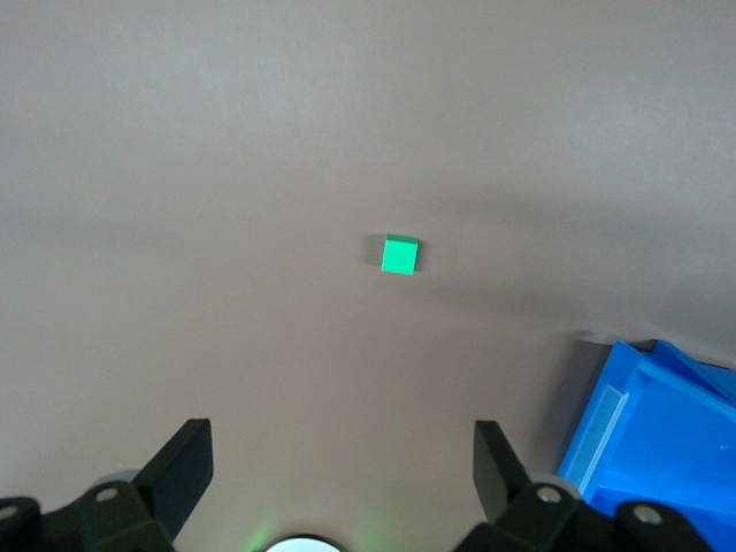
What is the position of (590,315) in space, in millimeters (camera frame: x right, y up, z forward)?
(254, -40, 514)

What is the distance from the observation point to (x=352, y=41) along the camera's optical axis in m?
0.438

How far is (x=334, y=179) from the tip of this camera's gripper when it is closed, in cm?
36.1

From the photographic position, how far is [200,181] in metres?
0.487

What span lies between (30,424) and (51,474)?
81 millimetres

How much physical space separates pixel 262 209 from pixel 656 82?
0.423m

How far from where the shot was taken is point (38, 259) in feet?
1.721

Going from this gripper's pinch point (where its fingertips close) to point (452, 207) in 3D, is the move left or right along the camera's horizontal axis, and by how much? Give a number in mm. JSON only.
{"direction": "right", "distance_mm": 98}

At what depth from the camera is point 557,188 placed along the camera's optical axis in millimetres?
473

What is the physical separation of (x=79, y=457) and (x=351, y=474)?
0.376m

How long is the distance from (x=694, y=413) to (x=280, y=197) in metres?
0.566

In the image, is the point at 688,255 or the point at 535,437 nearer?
the point at 688,255

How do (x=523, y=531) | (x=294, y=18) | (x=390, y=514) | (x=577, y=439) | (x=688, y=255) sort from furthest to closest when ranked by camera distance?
(x=390, y=514) > (x=577, y=439) > (x=688, y=255) > (x=294, y=18) > (x=523, y=531)

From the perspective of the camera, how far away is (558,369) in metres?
0.536

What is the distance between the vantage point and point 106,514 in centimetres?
9.7

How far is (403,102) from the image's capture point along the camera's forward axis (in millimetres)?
453

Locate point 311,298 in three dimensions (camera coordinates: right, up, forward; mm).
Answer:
(-71, -20, 524)

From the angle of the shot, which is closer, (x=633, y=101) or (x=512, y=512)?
(x=512, y=512)

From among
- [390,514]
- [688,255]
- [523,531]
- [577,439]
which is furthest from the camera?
[390,514]

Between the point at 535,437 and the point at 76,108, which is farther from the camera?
the point at 535,437

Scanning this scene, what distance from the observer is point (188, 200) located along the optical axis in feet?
1.622

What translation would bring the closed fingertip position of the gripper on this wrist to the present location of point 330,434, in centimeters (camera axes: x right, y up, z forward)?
(-4.3, -13.7, 41.4)

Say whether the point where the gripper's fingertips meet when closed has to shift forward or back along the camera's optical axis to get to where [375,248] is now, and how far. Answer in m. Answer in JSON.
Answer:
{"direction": "forward", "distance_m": 0.338}

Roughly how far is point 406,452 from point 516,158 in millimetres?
387

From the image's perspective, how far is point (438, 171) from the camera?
0.473 m

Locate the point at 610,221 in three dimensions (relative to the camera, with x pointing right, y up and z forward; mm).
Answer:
(259, 65, 481)

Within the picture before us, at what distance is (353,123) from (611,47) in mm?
262
